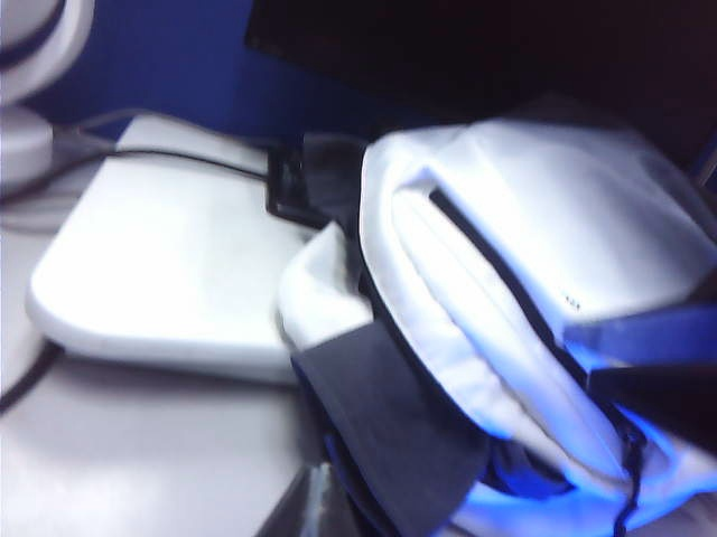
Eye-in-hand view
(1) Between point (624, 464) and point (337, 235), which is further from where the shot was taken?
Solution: point (337, 235)
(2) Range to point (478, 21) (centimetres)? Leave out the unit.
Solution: 54.3
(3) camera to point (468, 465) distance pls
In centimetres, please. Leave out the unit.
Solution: 26.8
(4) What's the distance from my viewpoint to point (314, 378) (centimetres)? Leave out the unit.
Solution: 26.7
